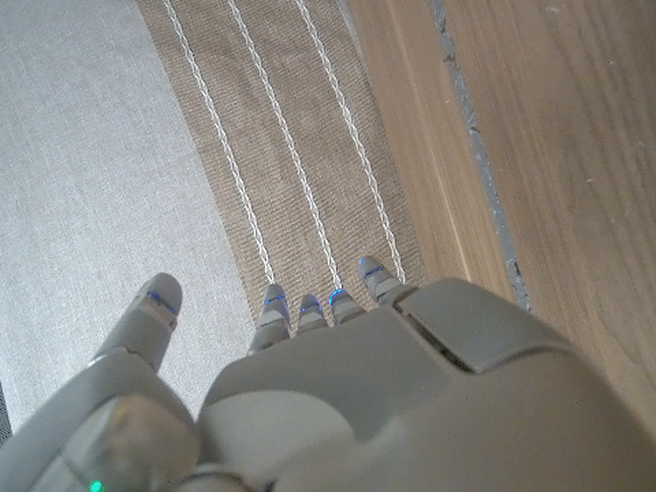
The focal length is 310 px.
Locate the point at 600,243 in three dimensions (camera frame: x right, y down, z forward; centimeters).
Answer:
(14.6, -0.1, 18.2)

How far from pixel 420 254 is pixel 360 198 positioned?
0.132 metres

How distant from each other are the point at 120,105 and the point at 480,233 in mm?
624

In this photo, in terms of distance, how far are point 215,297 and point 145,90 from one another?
0.374 metres

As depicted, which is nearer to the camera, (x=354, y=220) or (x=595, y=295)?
(x=595, y=295)

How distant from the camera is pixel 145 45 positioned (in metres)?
0.545

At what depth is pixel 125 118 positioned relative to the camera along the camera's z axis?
54.0 centimetres

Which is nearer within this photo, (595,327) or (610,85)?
(610,85)

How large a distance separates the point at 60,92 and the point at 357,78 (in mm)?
563

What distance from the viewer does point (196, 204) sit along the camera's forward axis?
0.529 m

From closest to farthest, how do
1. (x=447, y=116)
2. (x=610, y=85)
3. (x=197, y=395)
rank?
(x=610, y=85) < (x=447, y=116) < (x=197, y=395)

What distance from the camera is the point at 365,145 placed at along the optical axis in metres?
0.532

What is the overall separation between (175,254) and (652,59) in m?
0.566

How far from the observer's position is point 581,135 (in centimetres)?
17.4

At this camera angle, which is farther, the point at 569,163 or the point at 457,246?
the point at 457,246

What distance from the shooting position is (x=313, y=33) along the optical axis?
21.24 inches

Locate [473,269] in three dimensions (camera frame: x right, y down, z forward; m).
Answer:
(0.155, 0.024, 0.349)

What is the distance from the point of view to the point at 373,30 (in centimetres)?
43.9

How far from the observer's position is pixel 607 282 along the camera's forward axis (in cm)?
18.5

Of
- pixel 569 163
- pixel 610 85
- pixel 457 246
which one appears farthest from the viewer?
pixel 457 246

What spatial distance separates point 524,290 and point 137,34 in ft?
2.323

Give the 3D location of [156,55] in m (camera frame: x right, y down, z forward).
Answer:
(-0.318, -0.323, 0.543)

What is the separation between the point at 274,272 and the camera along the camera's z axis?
521 mm
